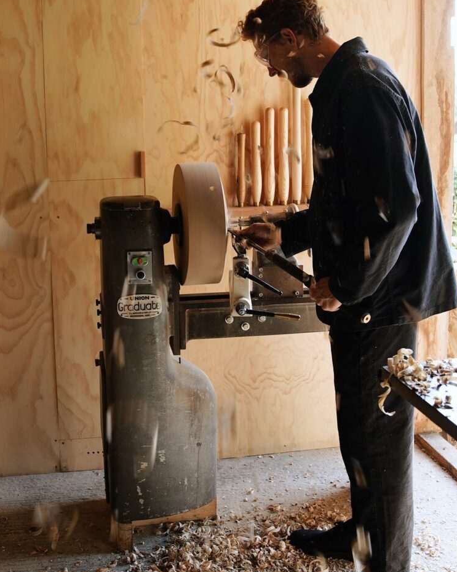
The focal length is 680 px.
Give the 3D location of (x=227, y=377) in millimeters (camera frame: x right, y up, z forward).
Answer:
(-3, -384, 2847)

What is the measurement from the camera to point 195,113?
2.66 m

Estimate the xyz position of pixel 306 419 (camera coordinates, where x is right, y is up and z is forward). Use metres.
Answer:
(0.34, -0.58, 2.93)

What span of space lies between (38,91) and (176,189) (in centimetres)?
83

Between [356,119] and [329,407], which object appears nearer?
[356,119]

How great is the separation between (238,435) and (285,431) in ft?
0.66

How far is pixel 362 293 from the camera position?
168cm

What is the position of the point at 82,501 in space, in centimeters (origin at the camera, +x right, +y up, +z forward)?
(-56, -83, 260)

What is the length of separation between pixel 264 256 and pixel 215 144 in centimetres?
79

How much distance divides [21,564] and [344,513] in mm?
1128

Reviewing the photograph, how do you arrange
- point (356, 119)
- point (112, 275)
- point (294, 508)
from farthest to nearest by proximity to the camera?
point (294, 508) → point (112, 275) → point (356, 119)

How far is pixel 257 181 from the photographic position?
265 centimetres

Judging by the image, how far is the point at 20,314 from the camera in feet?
8.86

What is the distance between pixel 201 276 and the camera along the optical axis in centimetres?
202

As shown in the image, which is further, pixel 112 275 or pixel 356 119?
pixel 112 275

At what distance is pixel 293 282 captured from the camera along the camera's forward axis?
2.13m

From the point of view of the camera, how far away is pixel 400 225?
1.58 metres

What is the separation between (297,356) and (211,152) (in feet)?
3.03

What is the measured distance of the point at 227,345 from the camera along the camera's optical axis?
2.83m

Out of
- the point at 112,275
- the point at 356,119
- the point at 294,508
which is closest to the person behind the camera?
the point at 356,119

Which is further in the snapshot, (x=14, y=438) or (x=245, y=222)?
(x=14, y=438)

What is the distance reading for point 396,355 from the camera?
5.06 feet

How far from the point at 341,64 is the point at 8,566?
1.84m
